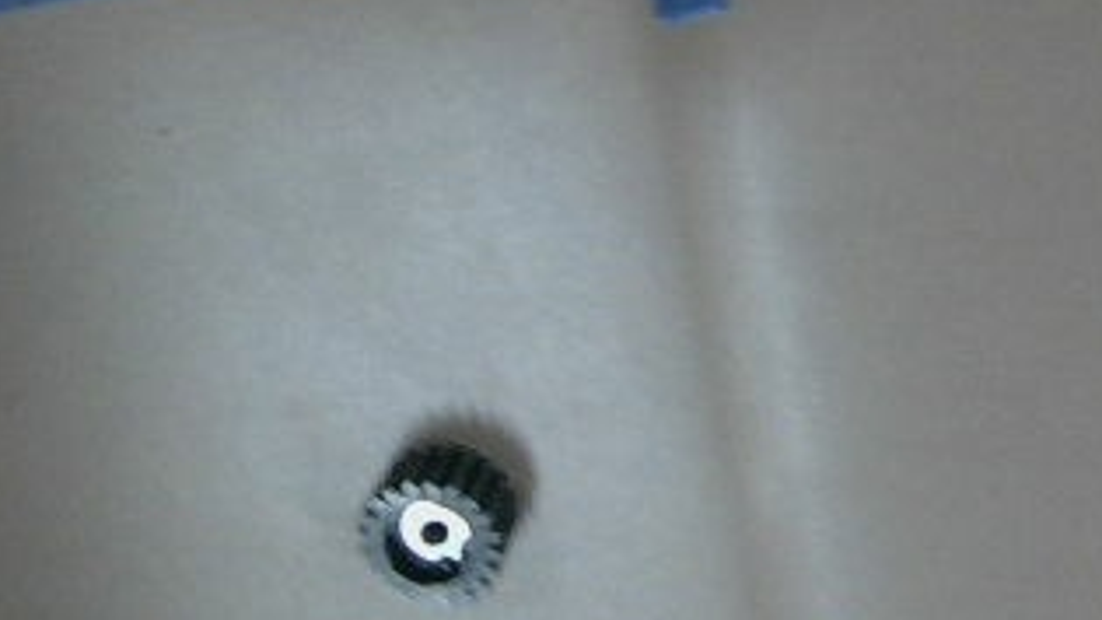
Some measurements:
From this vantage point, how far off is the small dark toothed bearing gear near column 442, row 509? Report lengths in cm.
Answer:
~23.5 centimeters
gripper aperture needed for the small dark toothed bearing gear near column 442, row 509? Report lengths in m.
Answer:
~0.020 meters
